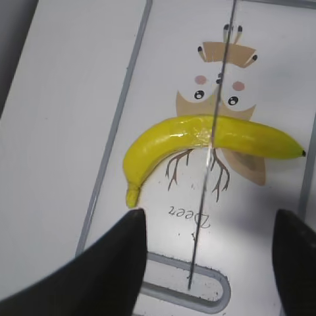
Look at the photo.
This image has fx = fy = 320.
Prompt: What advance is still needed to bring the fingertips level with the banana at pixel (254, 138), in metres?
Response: Approx. 0.183 m

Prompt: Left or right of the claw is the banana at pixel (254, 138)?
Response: Right

